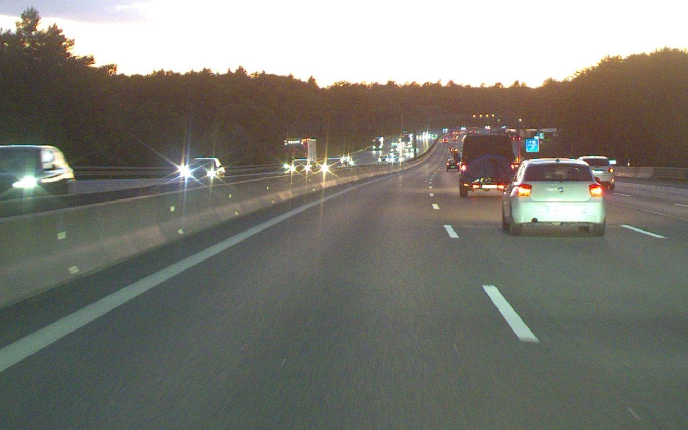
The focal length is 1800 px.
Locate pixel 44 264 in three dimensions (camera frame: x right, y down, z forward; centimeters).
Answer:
(-318, 52, 1931)

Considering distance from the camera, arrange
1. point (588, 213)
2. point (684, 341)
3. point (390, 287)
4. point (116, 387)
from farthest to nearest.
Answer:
point (588, 213) → point (390, 287) → point (684, 341) → point (116, 387)

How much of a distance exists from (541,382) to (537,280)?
9.87 metres

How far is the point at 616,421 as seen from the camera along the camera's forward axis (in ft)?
34.7

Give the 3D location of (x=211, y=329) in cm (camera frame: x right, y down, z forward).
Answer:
(-116, 100, 1594)

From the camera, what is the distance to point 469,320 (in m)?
16.9

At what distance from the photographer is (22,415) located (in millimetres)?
10688

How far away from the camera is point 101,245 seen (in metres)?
22.9

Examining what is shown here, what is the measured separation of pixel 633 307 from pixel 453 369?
574 cm

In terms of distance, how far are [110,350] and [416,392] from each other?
3325mm

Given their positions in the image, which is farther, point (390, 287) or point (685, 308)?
point (390, 287)

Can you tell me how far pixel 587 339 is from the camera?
15194 millimetres

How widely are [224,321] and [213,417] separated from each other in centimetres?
585

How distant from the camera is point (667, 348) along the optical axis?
14579 millimetres

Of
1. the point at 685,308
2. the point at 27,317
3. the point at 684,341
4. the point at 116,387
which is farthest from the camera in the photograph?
the point at 685,308

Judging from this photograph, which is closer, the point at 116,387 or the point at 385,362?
the point at 116,387

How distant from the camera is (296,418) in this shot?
10.7 m

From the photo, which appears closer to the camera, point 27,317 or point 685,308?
point 27,317

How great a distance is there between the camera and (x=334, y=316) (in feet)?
56.7

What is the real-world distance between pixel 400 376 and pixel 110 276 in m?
10.5

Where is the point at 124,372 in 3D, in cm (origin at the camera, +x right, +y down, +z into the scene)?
(-154, 110, 1272)

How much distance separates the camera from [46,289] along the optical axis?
18.9 m

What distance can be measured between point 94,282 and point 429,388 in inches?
395
